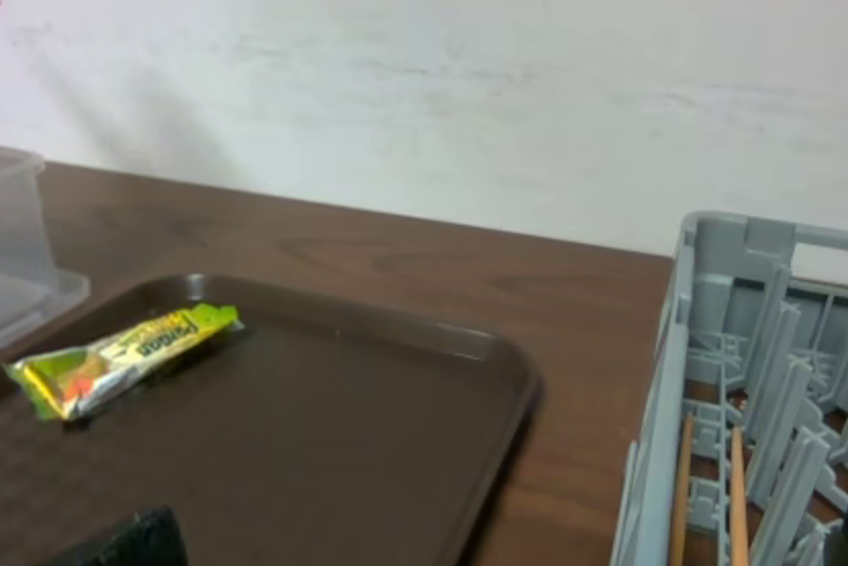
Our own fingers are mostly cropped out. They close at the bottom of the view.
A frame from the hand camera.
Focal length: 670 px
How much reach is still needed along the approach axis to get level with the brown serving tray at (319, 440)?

22.9 centimeters

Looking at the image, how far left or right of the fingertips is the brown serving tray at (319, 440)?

9.8 centimeters left

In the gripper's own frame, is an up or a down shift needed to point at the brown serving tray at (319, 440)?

down

